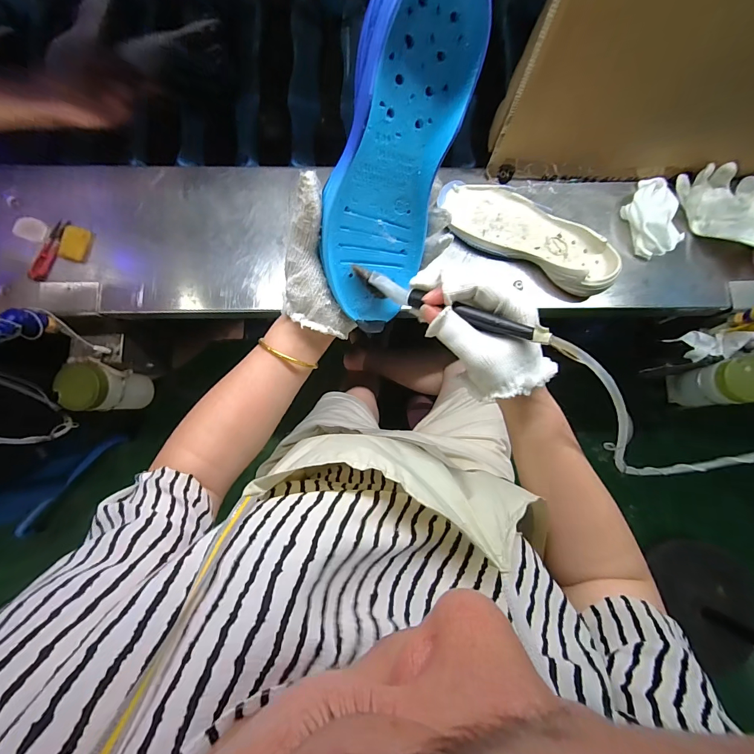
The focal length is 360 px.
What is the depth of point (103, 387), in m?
0.586
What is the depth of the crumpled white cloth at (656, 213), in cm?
56.6
